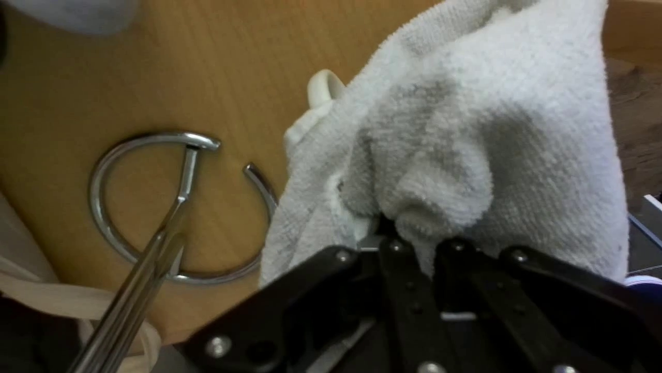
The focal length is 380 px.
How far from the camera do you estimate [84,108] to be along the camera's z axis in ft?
0.763

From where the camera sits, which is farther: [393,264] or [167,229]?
[167,229]

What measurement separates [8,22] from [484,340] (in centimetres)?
27.4

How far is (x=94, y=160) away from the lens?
25.1 cm

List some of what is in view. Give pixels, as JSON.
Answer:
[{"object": "white cup", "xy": [303, 127]}]

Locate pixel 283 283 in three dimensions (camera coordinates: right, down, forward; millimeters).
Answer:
(-14, 27, 106)

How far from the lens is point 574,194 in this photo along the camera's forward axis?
108 millimetres

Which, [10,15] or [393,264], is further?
[10,15]

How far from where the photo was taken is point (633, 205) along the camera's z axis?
1219 mm

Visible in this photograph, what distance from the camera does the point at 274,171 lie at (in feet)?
0.859

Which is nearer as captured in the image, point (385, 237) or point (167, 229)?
point (385, 237)

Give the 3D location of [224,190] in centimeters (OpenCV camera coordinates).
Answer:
(-7.8, 0.2, 26.8)

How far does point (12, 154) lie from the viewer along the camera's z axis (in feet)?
0.812

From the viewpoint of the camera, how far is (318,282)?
0.106 meters

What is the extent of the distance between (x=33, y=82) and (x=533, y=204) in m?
0.269

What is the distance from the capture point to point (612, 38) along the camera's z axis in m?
0.209

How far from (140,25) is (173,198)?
11.4 cm

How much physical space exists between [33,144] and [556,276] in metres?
0.295
